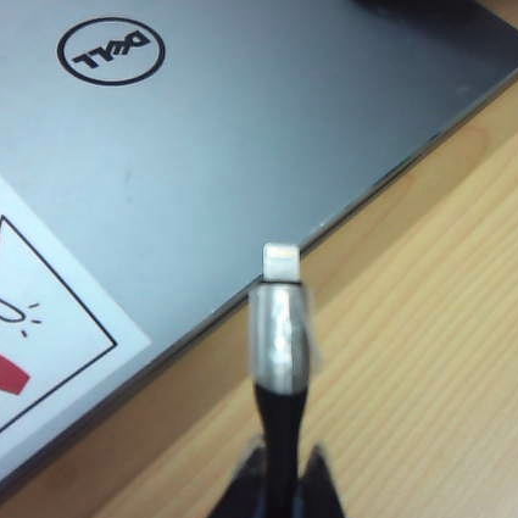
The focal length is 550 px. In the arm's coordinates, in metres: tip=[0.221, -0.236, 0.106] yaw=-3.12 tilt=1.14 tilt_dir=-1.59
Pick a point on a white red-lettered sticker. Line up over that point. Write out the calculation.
White red-lettered sticker: pixel (1, 328)
Where the gripper would land: (285, 466)
Gap right in the image ≈ -0.082 m
Gap up in the image ≈ 0.047 m
Image right, in the arm's axes = (cos(yaw), sin(yaw)) = (cos(-3.12), sin(-3.12)) = (-1.000, -0.022)
Image up, in the arm's axes = (-sin(yaw), cos(yaw)) = (0.022, -1.000)
Move = gap right * image right + gap up * image up = -0.082 * (-1.000, -0.022) + 0.047 * (0.022, -1.000) = (0.083, -0.045) m
Goal = tip + move = (0.221, -0.236) + (0.083, -0.045) = (0.304, -0.281) m
Distance to move = sqrt(0.083^2 + (-0.045)^2) = 0.094 m
Lined up to begin with (within 0.02 m)? 0.094 >= 0.02, so no
